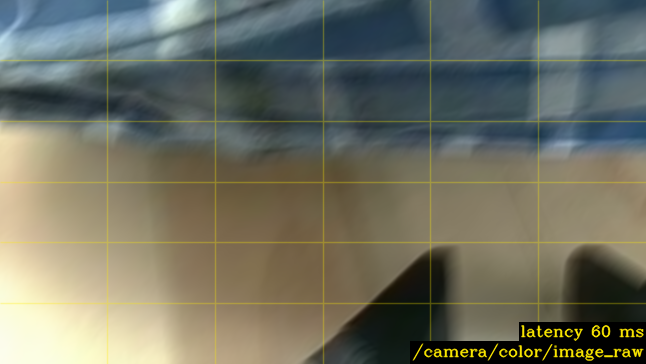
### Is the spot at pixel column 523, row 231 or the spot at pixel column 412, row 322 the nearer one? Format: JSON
{"estimate": "spot at pixel column 412, row 322"}

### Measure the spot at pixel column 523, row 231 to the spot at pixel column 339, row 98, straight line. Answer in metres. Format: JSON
{"estimate_m": 0.054}

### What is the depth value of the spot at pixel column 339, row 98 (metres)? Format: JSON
{"estimate_m": 0.101}

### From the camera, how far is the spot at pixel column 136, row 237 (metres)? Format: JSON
{"estimate_m": 0.146}

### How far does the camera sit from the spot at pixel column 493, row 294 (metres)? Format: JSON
{"estimate_m": 0.126}

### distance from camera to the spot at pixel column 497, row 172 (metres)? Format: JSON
{"estimate_m": 0.137}

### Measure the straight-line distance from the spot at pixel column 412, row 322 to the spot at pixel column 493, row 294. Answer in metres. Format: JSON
{"estimate_m": 0.055}

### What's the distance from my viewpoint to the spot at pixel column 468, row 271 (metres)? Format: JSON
{"estimate_m": 0.129}

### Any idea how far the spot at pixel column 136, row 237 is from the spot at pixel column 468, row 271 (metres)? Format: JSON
{"estimate_m": 0.070}

